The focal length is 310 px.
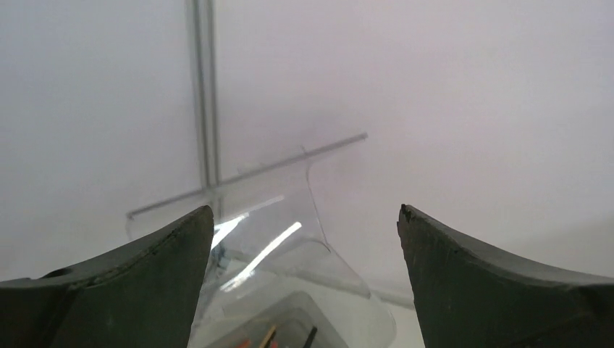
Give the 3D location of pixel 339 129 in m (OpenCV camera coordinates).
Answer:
(0.056, -0.081, 0.553)

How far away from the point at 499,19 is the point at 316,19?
0.250 meters

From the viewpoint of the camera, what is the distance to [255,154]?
62.3 centimetres

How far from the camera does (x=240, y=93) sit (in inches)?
21.63

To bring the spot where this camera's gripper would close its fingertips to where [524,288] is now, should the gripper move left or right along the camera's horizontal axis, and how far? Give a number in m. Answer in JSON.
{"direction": "right", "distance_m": 0.045}

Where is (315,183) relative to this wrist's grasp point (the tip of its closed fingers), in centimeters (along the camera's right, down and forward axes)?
(1.5, 0.0, 48.4)

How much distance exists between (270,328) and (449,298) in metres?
0.554

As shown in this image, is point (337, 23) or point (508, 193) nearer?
point (337, 23)

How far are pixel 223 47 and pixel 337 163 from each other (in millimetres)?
283

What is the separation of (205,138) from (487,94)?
0.489 meters

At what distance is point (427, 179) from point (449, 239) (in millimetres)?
507

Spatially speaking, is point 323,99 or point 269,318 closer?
point 323,99

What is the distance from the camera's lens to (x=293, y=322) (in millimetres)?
594

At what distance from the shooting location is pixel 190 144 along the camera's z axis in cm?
58.4

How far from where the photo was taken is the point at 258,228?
0.748 m

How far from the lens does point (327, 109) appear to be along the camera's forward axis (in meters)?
0.537

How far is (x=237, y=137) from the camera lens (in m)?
0.607

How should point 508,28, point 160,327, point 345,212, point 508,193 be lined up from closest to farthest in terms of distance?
point 160,327 → point 508,28 → point 508,193 → point 345,212

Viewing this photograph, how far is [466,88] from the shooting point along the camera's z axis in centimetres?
47.2

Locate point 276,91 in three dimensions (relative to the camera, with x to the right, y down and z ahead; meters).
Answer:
(-0.056, -0.143, 0.535)

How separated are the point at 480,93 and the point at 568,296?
495mm

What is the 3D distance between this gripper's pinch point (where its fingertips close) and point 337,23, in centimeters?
39.2

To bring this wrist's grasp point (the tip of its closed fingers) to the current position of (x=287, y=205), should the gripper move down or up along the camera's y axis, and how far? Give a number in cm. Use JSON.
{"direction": "down", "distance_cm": 4.9}

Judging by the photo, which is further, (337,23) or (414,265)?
(337,23)

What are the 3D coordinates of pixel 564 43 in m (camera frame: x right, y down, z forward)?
(0.345, -0.177, 0.415)

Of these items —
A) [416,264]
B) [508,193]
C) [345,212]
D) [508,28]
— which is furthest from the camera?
[345,212]

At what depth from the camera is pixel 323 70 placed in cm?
49.9
